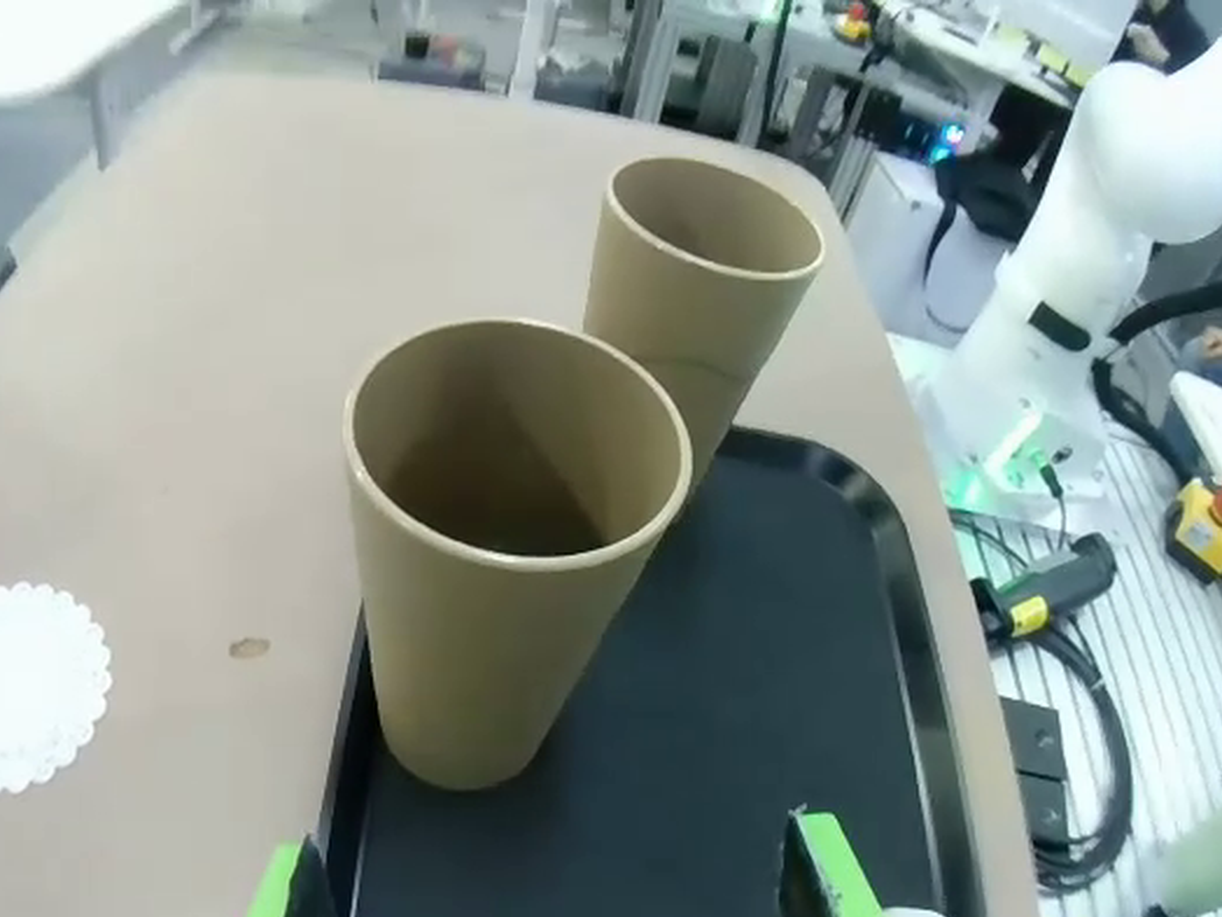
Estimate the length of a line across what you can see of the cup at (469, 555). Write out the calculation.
True size ≈ 7.4 cm
Opposite edges: (360, 568), (661, 533)
Apparent size = √((661 - 360)² + (568 - 533)²) = 303 px
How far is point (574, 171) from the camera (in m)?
0.614
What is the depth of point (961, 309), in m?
1.925
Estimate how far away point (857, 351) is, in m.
0.537
